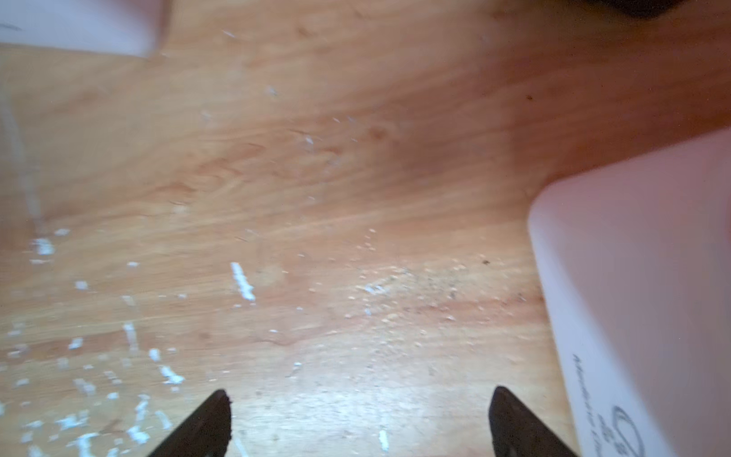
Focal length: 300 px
Depth to point (288,180), please.
8.2 inches
Please determine how far apart point (288,180) and point (375,382) are.
5.5 inches
how far between point (461,189) and point (316,445)
7.5 inches
Say the depth of point (64,246).
9.4 inches
Can you measure point (226,311) to point (64,246)?
5.8 inches
From this vantage point, how far off is point (461,189)?
7.5 inches
Where along the depth axis is point (316,445), counting from the camera?
8.2 inches
